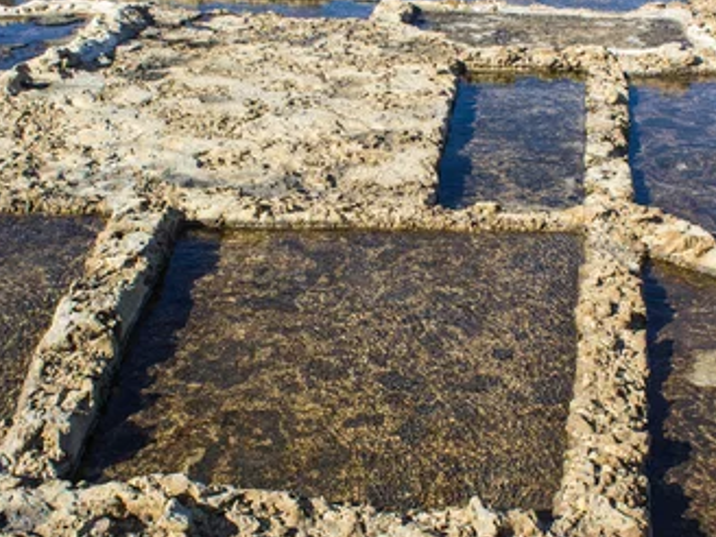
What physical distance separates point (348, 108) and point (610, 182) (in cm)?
216

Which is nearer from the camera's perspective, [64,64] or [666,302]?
[666,302]

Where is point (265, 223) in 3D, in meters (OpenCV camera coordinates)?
(-0.53, -0.26, 5.90)

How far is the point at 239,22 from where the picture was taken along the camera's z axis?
9815 mm

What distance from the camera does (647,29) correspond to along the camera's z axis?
998 centimetres

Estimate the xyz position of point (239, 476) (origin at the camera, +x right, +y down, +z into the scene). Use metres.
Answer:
(-0.46, 0.81, 4.03)

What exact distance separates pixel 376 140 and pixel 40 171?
2.21m

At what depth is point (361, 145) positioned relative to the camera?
6900mm

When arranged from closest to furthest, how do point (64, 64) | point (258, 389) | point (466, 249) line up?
point (258, 389) → point (466, 249) → point (64, 64)

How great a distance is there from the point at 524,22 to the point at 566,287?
5.51 meters

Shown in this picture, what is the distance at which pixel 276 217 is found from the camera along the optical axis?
591 centimetres

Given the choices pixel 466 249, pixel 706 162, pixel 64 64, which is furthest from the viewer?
pixel 64 64

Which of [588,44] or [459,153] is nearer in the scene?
[459,153]

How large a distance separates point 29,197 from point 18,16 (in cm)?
491

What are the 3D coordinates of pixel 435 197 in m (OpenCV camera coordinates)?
(0.47, -0.43, 6.18)

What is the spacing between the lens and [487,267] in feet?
17.9

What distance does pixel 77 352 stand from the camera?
4.59m

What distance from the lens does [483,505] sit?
11.9 feet

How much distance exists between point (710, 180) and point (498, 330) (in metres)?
2.55

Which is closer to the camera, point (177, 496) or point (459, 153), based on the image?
point (177, 496)

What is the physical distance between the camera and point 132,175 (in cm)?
645

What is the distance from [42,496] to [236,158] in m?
3.40

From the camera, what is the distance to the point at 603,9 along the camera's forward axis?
426 inches
